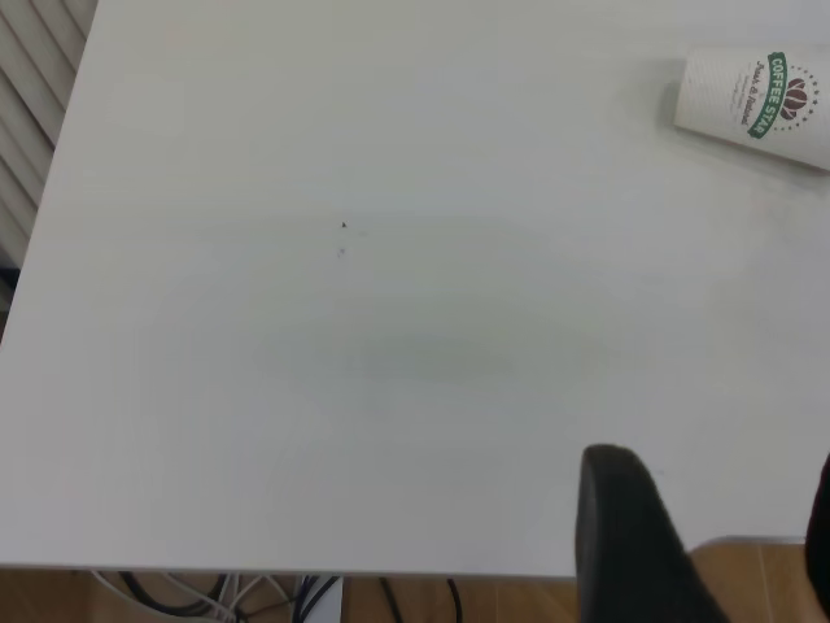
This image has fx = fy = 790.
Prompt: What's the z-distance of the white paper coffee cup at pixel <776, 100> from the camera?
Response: 0.520 m

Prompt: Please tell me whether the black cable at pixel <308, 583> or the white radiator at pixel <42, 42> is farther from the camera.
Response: the black cable

